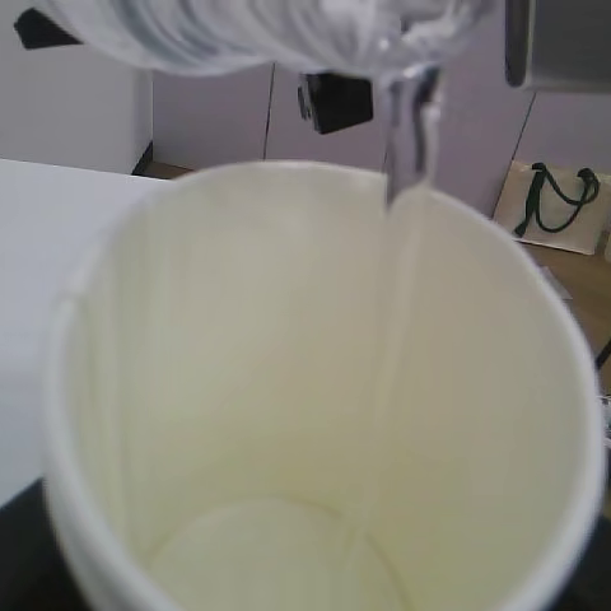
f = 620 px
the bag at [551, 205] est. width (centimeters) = 36
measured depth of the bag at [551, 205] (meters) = 2.15
